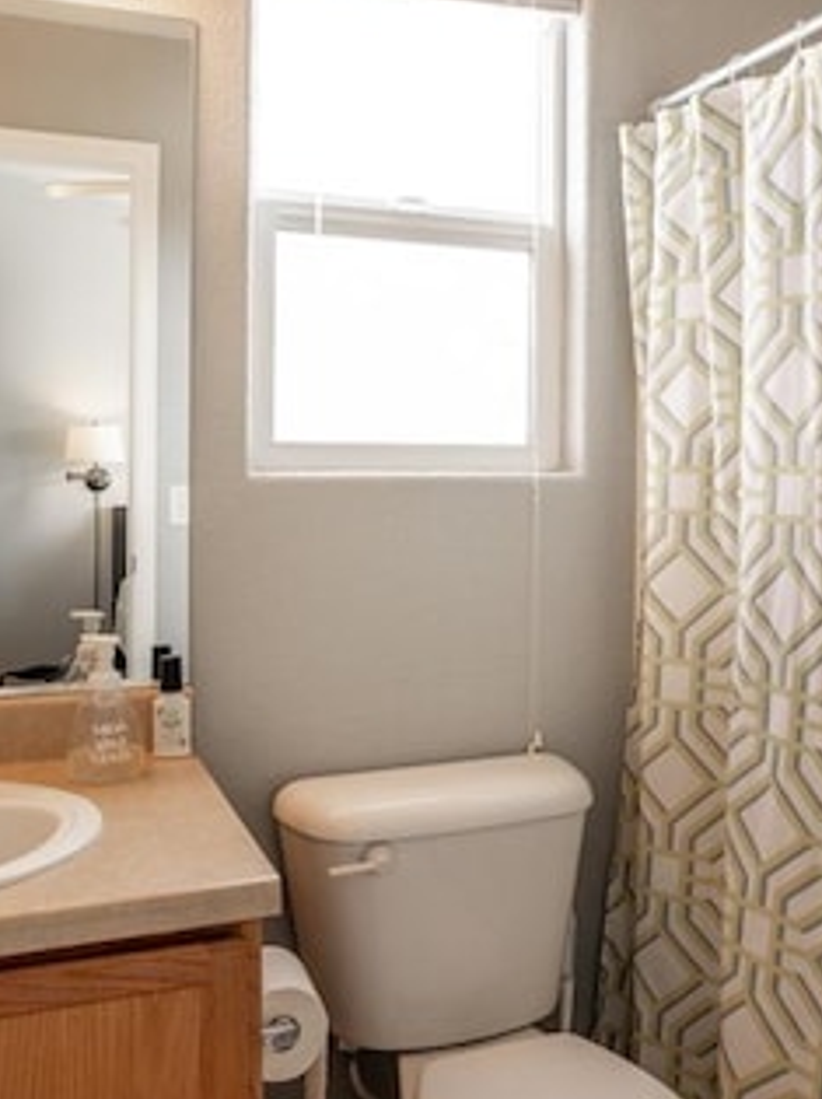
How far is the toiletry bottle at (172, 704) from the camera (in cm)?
157.6
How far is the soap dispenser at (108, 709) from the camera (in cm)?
149.7
